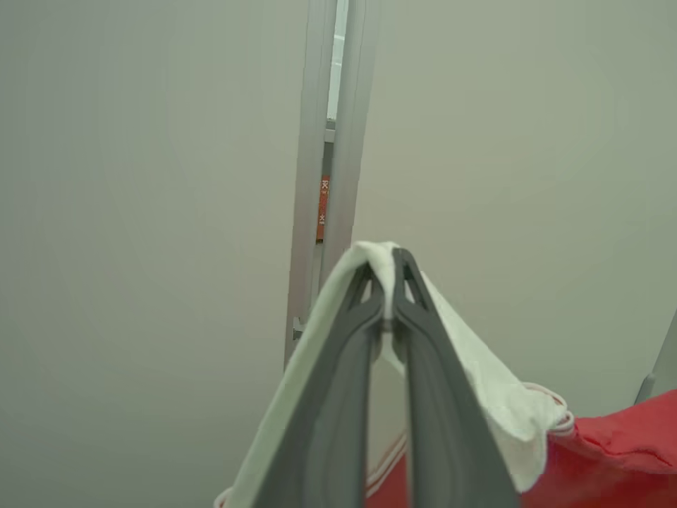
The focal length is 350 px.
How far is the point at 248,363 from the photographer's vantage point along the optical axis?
47.9cm

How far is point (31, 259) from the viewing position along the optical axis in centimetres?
37.7

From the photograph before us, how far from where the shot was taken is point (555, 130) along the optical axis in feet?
1.646

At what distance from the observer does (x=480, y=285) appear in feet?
1.784

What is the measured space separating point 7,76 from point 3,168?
8.6cm

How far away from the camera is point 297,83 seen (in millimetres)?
396

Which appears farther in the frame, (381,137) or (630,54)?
(630,54)

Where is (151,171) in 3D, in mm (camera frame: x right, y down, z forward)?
(-198, -89, 383)

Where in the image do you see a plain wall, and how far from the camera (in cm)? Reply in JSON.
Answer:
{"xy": [136, 212], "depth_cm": 39.1}

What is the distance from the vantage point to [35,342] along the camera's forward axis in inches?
15.82

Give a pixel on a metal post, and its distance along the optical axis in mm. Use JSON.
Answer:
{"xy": [351, 141], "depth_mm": 432}

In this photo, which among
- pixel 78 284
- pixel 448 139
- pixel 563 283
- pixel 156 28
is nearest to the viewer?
pixel 156 28

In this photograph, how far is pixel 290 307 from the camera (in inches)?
18.56

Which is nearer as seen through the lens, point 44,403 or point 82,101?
point 82,101

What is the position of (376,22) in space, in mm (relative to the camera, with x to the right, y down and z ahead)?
(45, -282, 403)

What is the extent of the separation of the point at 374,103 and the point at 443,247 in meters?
0.228

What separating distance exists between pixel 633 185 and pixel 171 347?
0.810m

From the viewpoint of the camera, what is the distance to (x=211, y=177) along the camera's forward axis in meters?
0.399

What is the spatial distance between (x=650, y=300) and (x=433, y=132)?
68.0 centimetres
